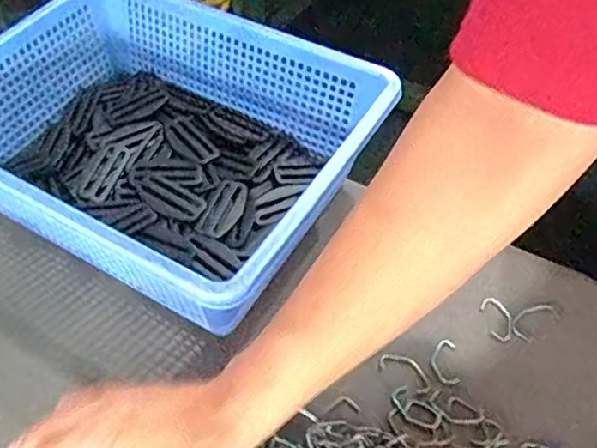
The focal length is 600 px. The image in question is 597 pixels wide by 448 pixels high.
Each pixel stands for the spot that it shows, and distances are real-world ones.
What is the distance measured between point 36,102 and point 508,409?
1.470ft

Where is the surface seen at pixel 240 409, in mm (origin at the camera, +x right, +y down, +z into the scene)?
(-30, 94, 298)

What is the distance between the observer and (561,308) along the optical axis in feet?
1.493

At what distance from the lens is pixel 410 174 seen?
0.996ft

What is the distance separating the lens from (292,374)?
11.99 inches

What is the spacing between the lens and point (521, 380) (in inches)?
16.47

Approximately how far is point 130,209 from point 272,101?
0.155 meters

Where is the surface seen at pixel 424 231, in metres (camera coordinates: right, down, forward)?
(0.060, 0.004, 0.299)

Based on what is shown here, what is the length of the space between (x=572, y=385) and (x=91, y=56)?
48.3 centimetres

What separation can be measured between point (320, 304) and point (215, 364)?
13.5cm

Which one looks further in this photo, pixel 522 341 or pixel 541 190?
pixel 522 341

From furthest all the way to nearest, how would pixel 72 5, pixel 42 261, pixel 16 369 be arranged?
pixel 72 5, pixel 42 261, pixel 16 369

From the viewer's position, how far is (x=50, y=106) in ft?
1.745

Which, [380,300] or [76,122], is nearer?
[380,300]

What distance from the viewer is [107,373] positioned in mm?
405

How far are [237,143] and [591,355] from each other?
31.7 centimetres

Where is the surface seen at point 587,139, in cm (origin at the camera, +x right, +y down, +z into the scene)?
(13.4, -3.9, 29.5)

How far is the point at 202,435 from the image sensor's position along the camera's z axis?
29.3 centimetres

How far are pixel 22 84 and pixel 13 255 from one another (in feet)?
0.491

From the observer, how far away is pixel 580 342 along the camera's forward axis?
0.440m

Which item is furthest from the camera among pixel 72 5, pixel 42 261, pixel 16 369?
pixel 72 5

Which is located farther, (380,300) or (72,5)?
(72,5)

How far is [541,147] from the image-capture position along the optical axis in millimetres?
291
